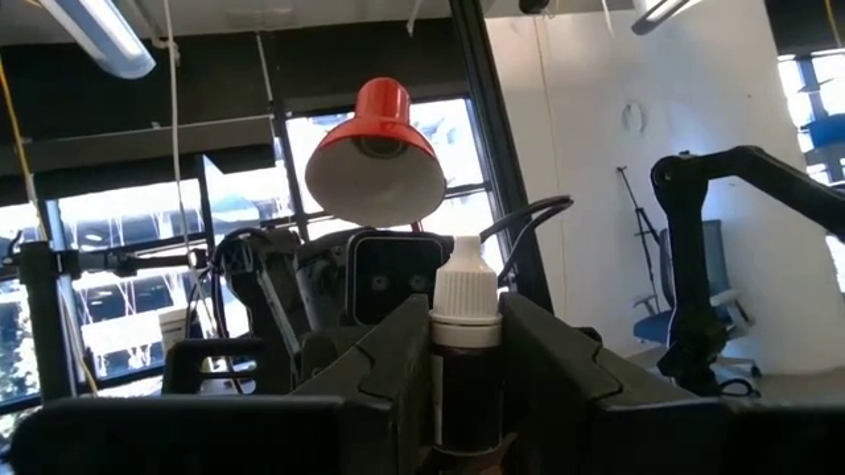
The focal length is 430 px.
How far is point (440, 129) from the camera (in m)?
3.179
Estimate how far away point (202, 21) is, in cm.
275.6
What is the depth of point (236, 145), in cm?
273.9
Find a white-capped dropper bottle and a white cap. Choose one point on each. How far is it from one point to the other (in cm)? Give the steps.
White-capped dropper bottle: at (468, 368), depth ≈ 8.8 cm
White cap: at (465, 281), depth ≈ 9.3 cm
Offset across the image ≈ 1.8 cm
Depth offset = 9.3 - 8.8 = 0.5 cm
Distance = √(offset across the image² + depth offset²) = √(1.8² + 0.5²) = 1.9 cm
